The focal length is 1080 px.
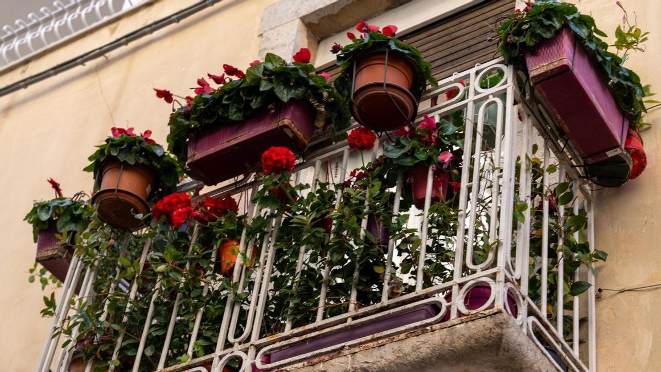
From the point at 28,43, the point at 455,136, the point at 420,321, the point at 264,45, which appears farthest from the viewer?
the point at 28,43

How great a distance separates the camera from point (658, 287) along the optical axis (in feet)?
13.5

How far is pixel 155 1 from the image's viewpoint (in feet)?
26.4

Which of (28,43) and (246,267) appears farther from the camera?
(28,43)

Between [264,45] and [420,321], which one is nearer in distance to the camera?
[420,321]

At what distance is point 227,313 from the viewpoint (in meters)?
4.39

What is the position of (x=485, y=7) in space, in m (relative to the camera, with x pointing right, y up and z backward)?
(0.86, 0.98, -6.00)

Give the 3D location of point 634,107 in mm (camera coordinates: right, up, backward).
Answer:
(1254, 325, -4465)

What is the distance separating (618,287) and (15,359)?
347 cm

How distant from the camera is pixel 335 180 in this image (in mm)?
5527

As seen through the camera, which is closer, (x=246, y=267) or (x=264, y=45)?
(x=246, y=267)

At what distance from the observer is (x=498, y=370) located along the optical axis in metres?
3.50

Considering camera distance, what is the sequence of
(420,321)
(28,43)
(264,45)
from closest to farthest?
(420,321)
(264,45)
(28,43)

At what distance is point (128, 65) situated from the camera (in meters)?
7.70

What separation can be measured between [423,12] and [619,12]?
4.63ft

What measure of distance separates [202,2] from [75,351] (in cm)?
330

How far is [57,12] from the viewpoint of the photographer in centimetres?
878

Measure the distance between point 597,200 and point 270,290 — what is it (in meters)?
1.42

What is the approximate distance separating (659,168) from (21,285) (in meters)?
3.87

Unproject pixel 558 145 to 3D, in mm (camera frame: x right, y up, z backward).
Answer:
(926, 163, -4395)

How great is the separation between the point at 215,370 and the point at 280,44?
298cm

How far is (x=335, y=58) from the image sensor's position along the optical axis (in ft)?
21.3

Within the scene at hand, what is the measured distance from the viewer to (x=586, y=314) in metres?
4.20
